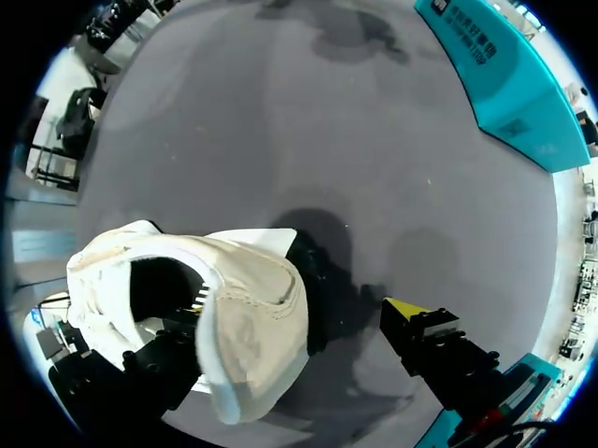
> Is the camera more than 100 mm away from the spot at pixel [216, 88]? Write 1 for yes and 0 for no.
1
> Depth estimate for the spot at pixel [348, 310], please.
154 mm
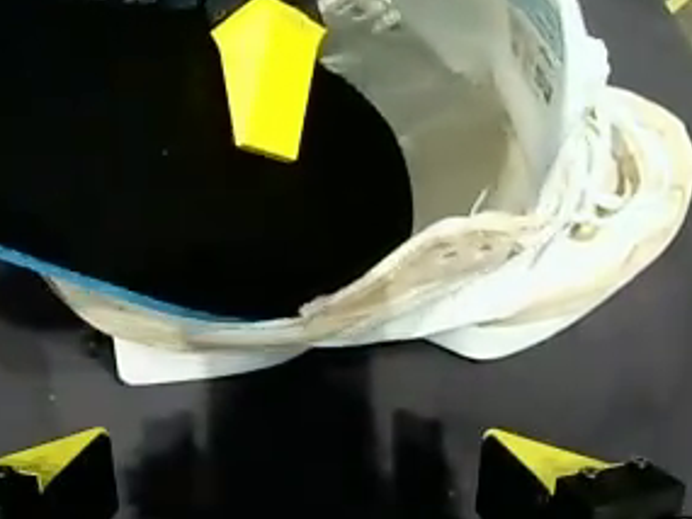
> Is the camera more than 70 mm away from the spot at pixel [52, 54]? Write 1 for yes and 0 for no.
1
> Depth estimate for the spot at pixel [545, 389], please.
221 mm
